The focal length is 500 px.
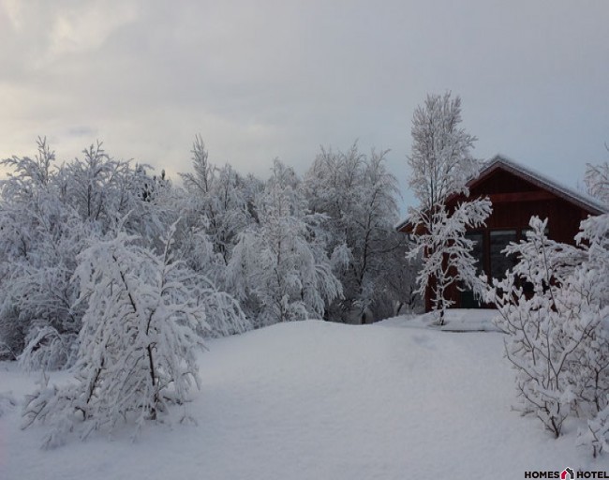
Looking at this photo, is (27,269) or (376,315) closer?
(27,269)

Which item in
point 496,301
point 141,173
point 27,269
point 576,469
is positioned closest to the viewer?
point 576,469

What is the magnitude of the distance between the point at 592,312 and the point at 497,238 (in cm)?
1152

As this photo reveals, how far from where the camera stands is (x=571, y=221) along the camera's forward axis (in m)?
16.4

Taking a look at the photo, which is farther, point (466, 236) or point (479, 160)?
point (466, 236)

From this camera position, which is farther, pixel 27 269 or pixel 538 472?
pixel 27 269

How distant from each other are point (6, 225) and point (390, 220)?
1743cm

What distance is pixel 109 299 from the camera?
6.83 m

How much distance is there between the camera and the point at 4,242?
1479cm

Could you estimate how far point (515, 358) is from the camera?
6941 millimetres

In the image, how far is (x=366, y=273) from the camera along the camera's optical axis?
26.0m

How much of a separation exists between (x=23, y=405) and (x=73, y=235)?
25.4 ft

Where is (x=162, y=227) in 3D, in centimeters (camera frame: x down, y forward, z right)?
(-42, 1667, -470)

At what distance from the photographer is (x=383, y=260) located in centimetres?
2677

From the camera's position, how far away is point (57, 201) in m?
14.9

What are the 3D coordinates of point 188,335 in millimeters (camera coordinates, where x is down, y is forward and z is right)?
(1386, 7336, -1686)

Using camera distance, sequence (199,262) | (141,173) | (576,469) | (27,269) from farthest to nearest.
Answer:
(199,262) → (141,173) → (27,269) → (576,469)

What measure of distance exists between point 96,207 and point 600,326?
14.2m

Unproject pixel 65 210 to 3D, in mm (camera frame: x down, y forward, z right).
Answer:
(-861, 14688, -6983)

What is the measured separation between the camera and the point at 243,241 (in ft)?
63.3

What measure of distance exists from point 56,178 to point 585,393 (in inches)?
588

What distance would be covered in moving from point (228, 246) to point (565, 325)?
16.1 m

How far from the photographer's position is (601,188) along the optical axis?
8430 mm
